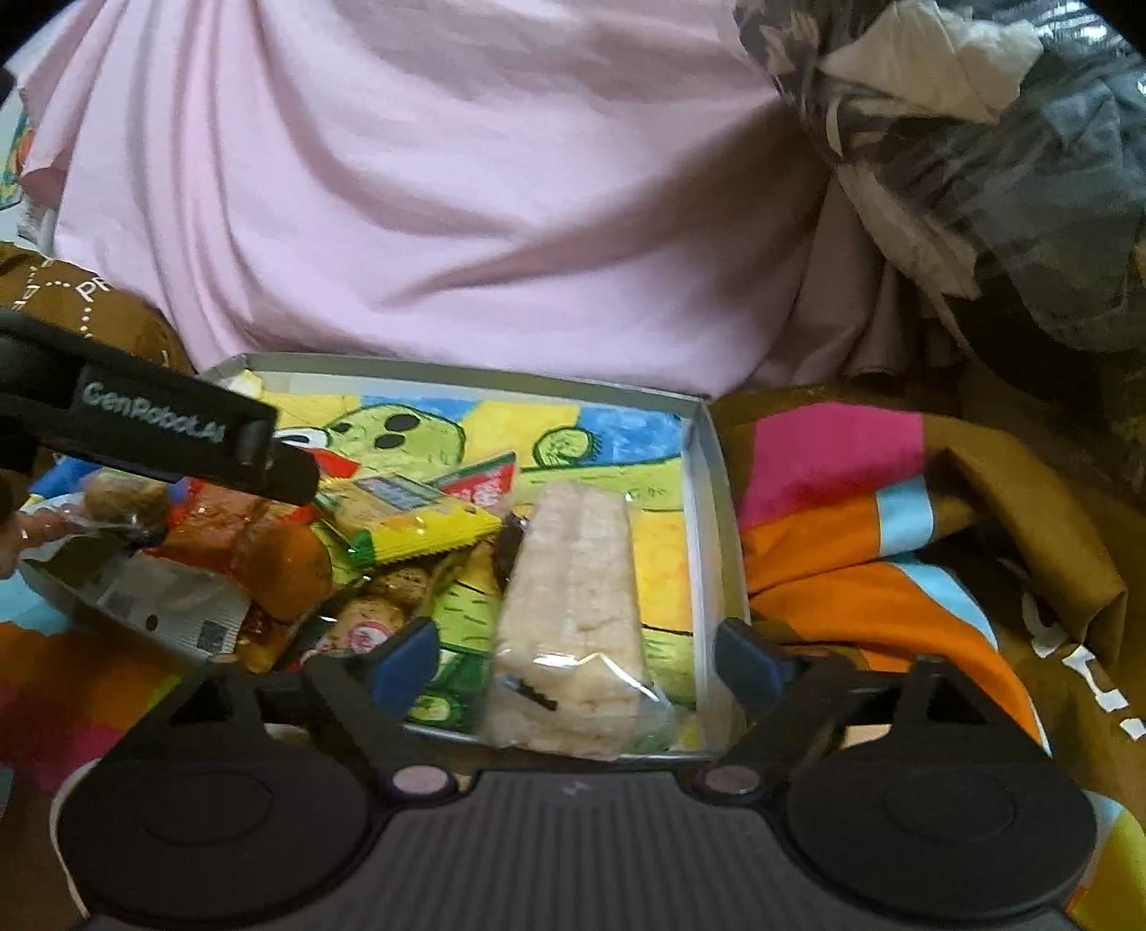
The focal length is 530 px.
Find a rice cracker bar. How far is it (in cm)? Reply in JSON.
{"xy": [571, 670], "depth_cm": 10.8}
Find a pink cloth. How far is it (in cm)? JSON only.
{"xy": [582, 189], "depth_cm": 35.0}
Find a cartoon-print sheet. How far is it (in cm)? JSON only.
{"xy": [627, 450], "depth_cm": 31.4}
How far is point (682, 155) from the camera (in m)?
0.34
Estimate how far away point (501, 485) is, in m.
0.24
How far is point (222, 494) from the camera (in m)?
0.20
